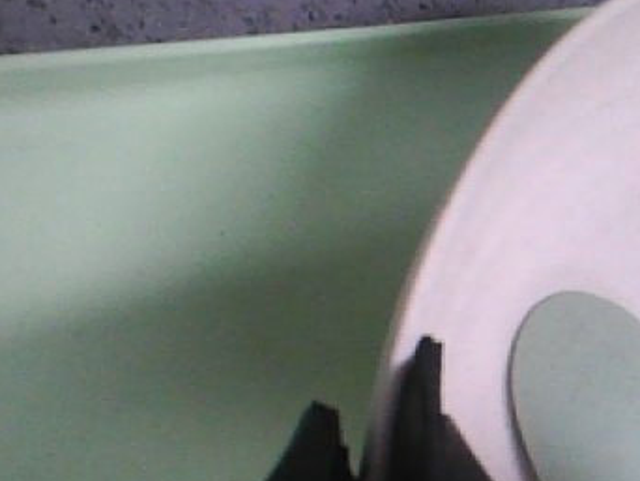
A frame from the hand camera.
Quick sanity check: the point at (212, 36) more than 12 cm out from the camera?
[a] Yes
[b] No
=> [a] Yes
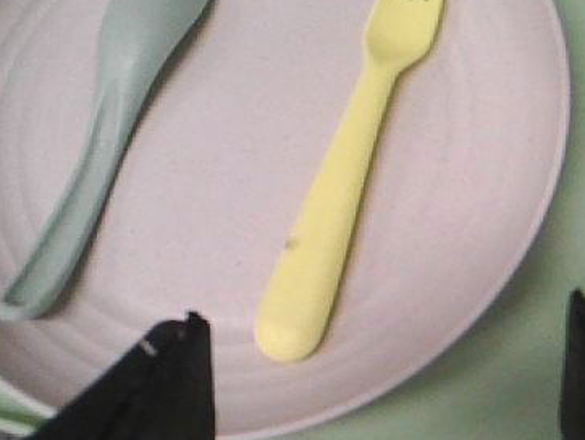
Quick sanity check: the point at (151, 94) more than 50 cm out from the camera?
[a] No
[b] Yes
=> [a] No
